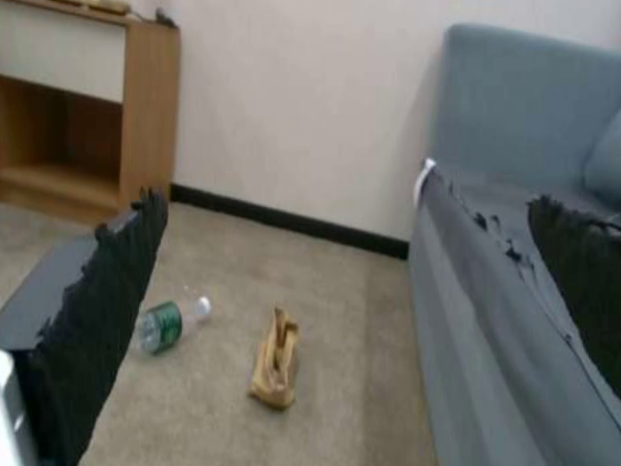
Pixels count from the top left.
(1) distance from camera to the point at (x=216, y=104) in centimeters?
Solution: 144.1 cm
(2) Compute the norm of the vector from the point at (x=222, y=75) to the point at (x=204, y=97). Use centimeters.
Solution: 8.3 cm
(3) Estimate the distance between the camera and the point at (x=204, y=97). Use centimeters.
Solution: 144.2 cm
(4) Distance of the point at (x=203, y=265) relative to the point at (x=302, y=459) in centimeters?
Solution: 57.6 cm
